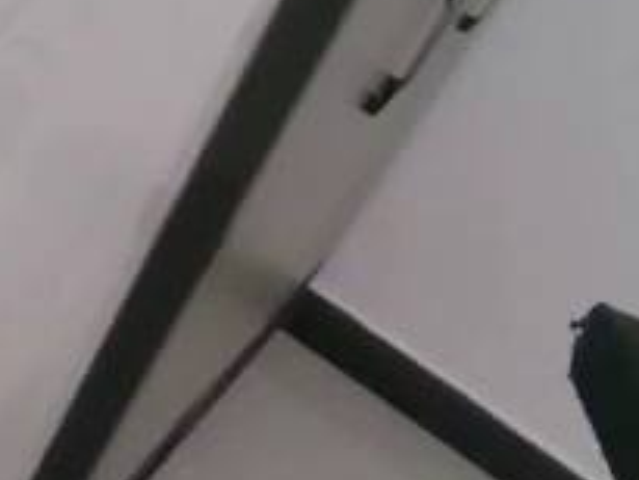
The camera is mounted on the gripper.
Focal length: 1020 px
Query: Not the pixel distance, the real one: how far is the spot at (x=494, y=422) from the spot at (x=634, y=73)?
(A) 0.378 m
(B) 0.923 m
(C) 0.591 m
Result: A
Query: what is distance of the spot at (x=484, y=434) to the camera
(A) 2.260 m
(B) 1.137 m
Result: B
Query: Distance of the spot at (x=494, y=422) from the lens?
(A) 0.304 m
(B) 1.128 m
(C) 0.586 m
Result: B
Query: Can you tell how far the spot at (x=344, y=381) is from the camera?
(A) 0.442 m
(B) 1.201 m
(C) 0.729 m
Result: B
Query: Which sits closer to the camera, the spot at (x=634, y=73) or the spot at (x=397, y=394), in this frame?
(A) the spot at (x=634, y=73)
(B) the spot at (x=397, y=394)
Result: A
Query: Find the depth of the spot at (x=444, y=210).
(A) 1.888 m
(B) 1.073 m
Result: B
